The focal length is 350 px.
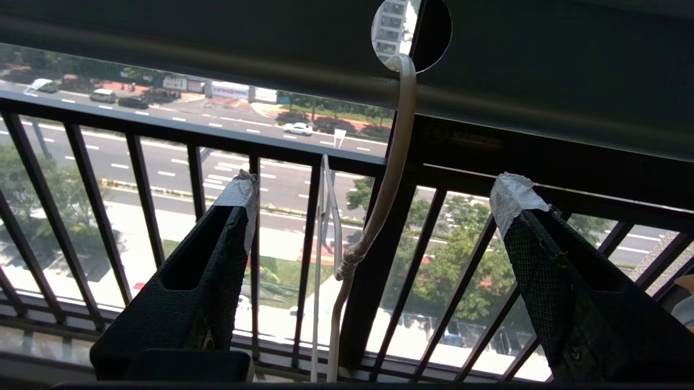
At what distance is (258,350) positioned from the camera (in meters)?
1.22

